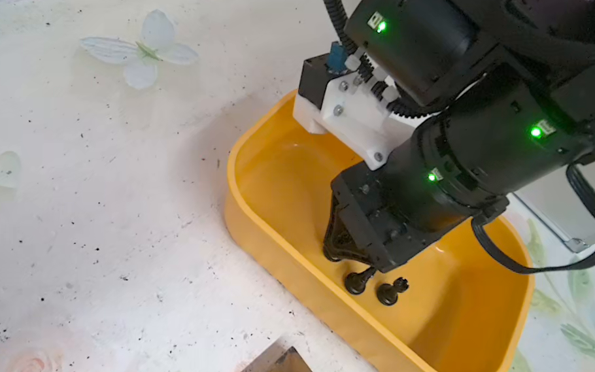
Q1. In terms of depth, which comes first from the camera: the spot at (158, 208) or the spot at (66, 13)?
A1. spot at (158, 208)

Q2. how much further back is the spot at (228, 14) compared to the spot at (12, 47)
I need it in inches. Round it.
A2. 5

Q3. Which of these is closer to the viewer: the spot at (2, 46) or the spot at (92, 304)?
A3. spot at (92, 304)

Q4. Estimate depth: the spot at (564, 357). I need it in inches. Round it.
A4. 17

